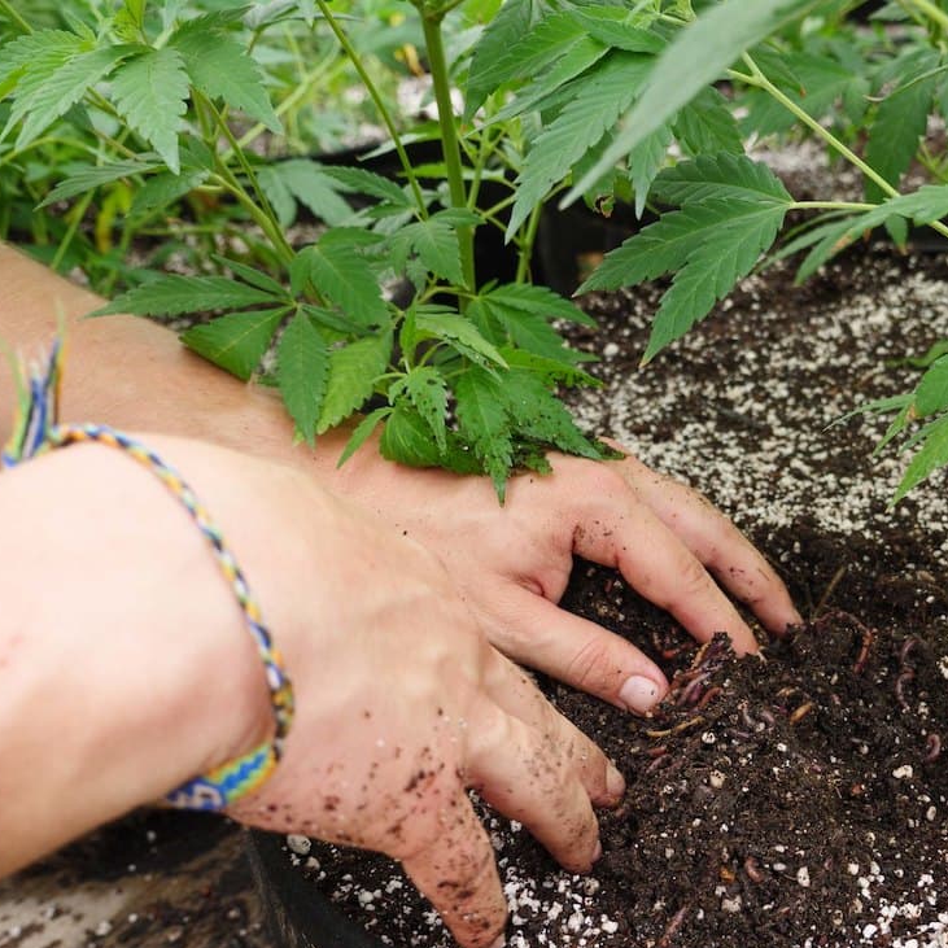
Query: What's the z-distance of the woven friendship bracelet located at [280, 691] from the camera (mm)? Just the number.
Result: 266
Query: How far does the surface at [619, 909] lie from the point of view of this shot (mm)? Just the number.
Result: 353
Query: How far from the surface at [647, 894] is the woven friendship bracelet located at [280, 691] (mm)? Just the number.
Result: 112
